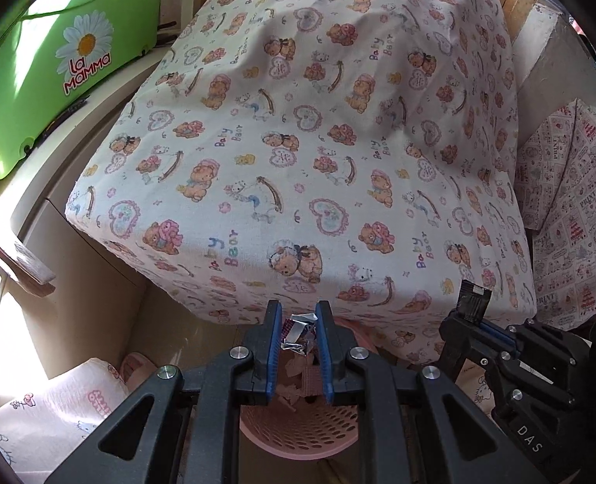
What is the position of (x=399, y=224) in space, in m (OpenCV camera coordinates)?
(0.093, -0.016, 0.204)

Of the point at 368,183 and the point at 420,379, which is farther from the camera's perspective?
the point at 368,183

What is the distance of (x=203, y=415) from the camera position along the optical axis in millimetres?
48

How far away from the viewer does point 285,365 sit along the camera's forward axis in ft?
1.650

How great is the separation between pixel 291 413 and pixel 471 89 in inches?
27.25

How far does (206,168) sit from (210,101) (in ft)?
0.357

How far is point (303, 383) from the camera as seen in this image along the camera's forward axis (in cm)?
47.7

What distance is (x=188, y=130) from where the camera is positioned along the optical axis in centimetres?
21.2

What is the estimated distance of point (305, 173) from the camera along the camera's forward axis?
0.211m

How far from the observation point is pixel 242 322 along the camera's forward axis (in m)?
0.441

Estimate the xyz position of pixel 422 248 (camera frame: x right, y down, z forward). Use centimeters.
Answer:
(11.3, 0.6, 19.7)

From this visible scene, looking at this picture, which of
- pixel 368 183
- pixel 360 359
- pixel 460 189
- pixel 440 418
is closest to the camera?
pixel 440 418

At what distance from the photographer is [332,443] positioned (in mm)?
277

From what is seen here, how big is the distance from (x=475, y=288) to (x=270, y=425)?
41.0 cm

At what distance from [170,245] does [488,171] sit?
1.475ft

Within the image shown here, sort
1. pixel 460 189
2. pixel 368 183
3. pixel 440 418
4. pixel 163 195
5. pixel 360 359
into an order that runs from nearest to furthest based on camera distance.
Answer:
1. pixel 440 418
2. pixel 360 359
3. pixel 163 195
4. pixel 368 183
5. pixel 460 189

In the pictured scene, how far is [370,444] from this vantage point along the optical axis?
1.63 inches

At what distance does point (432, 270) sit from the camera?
0.186 meters

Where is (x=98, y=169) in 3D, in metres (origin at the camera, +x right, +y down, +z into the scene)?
(-0.202, -0.075, 0.169)

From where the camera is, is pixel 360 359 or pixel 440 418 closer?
pixel 440 418

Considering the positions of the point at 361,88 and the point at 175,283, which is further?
the point at 175,283

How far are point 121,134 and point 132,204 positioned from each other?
10.6 cm

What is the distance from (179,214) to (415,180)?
0.799 ft
